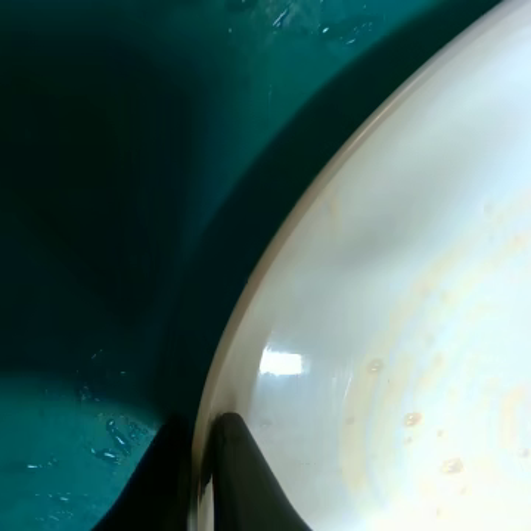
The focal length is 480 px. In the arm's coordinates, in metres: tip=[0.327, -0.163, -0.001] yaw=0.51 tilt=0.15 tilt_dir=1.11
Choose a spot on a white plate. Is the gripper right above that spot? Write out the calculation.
White plate: pixel (455, 304)
Going straight down, the gripper lands at: (196, 421)
Error right in the image ≈ 0.051 m
Error up in the image ≈ 0.025 m
Image right, in the arm's axes = (cos(yaw), sin(yaw)) = (cos(0.51), sin(0.51)) = (0.873, 0.488)
Image up, in the arm's axes = (-sin(yaw), cos(yaw)) = (-0.488, 0.873)
Move = error right · image right + error up · image up = 0.051 · (0.873, 0.488) + 0.025 · (-0.488, 0.873) = (0.032, 0.047) m
New position = tip + move = (0.327, -0.163) + (0.032, 0.047) = (0.359, -0.116) m
Length of the move = √(0.032² + 0.047²) = 0.057 m
Lined up (within 0.02 m)? 0.057 ≥ 0.02, so no
